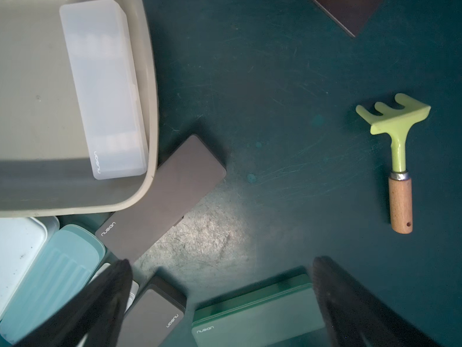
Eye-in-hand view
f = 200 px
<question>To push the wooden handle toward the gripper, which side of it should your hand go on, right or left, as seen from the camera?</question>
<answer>Right</answer>
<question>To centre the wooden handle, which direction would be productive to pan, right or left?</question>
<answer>Right</answer>
